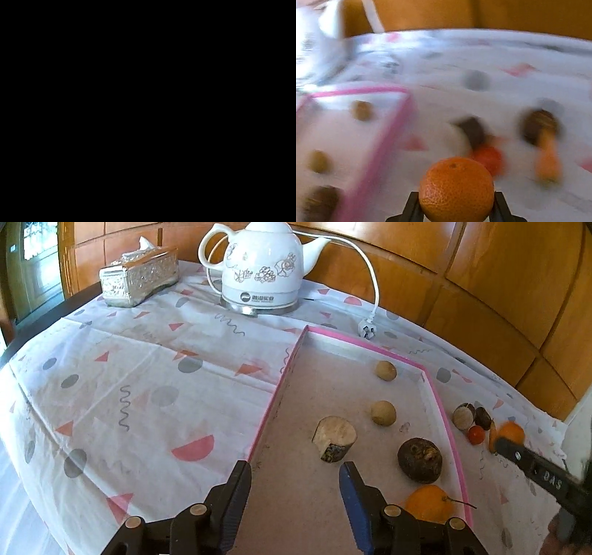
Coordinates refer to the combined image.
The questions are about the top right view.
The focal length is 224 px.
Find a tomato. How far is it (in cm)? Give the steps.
Location: (490, 158)
Edges: (478, 147), (503, 170)
Apparent size = sqrt((503 - 478)^2 + (170 - 147)^2) = 34 px
True size: about 2.9 cm
Depth = focal length * true size / apparent size = 224 * 2.9 / 34 = 19.1 cm
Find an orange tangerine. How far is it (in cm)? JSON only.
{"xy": [456, 193], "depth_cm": 9.9}
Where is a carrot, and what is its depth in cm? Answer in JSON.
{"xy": [547, 160], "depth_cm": 18.3}
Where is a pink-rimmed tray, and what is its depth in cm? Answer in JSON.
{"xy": [384, 146], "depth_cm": 21.3}
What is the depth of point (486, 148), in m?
0.20
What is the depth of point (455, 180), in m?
0.10
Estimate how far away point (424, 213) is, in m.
0.11
